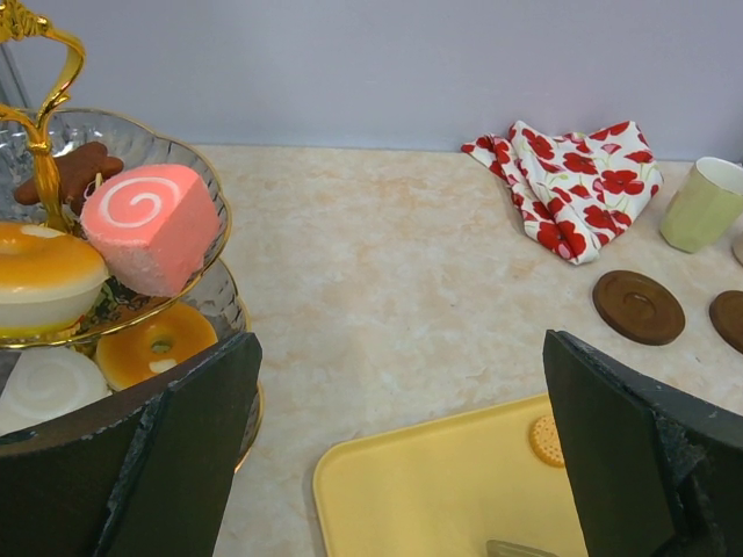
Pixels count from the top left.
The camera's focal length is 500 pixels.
Does the distance from the fingertips to the white sweet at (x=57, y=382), in a straight line, come to at most 40 centimeters?
Options: No | Yes

Yes

With respect to the picture, does the pink roll head down or up to reach the white sweet?
Options: down | up

down

Answer up or down. In the frame, which way is the white sweet from the brown biscuit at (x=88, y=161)?
Options: up | down

down

How should the gripper move sideways to line up with the pink roll: to the left or to the right?
Options: right | left

left

What direction should the gripper shift laterally to get farther from the brown biscuit?
Options: right | left

right

In the direction the gripper is pointing, would moving 5 centimeters take the fingertips beyond the brown biscuit?
Options: No | Yes

No

